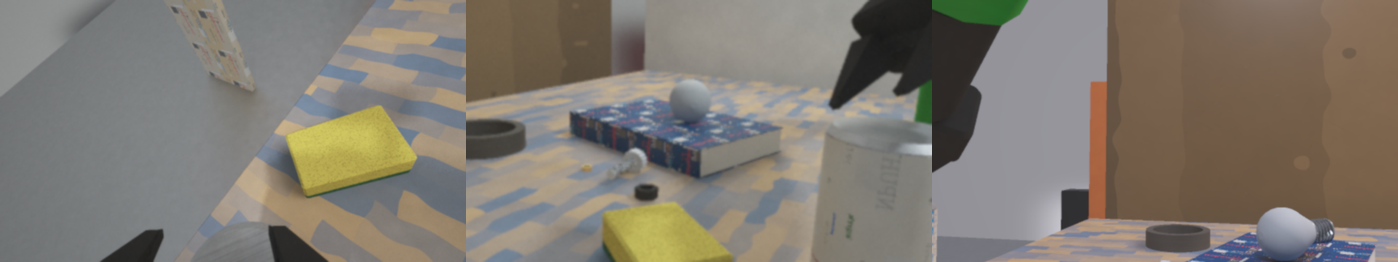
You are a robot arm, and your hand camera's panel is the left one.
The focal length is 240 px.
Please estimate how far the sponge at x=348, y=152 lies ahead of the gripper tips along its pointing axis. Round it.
About 4 in.
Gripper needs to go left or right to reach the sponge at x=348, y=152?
My answer: right.
